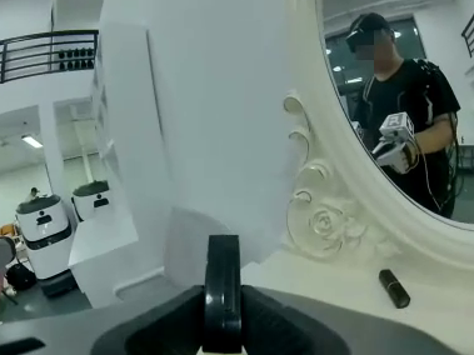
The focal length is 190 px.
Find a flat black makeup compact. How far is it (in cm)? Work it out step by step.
Location: (224, 291)
Edge pixels: (204, 295), (242, 295)
Size in the image = 242 - 204 = 38 px
True size ≈ 2.0 cm
Distance = focal length * true size / size in the image = 190 * 2.0 / 38 = 10.0 cm
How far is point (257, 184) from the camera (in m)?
0.521
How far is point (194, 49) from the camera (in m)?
0.565
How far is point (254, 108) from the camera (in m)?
0.458
